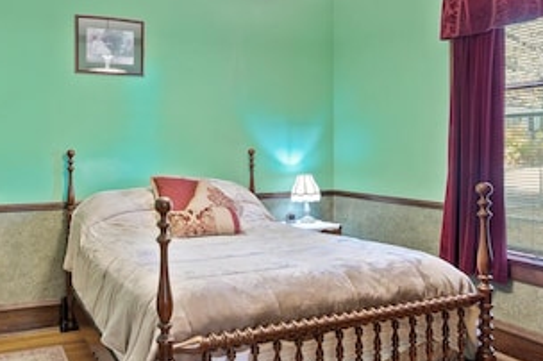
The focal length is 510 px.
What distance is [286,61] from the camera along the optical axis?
4.72 meters

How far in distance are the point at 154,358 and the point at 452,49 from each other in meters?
3.09

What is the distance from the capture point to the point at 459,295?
8.33ft

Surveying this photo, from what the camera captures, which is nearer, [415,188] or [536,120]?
[536,120]

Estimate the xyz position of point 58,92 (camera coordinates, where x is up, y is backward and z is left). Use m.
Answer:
(0.68, -3.62, 1.64)

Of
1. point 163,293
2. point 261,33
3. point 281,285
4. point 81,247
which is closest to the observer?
point 163,293

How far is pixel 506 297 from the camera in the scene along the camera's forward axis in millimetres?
3659

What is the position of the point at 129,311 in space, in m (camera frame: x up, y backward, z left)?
(-0.55, -2.08, 0.60)

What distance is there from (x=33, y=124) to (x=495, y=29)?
10.7 feet

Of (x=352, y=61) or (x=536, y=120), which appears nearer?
(x=536, y=120)

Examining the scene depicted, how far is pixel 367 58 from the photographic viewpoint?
462 centimetres

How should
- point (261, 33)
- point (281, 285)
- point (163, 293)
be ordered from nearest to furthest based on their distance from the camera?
point (163, 293)
point (281, 285)
point (261, 33)

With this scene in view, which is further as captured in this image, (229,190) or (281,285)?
(229,190)

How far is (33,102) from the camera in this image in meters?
3.52

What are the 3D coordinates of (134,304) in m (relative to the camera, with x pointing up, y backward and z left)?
(-0.51, -2.05, 0.57)

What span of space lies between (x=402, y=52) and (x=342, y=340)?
9.20ft

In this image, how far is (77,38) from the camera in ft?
12.0

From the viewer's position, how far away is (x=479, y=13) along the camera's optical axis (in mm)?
3616

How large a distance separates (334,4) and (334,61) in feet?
1.81

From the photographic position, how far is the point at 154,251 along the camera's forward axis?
8.79 feet

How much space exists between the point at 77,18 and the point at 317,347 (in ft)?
9.77

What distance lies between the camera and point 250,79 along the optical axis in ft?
14.9

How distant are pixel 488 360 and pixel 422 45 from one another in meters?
2.43
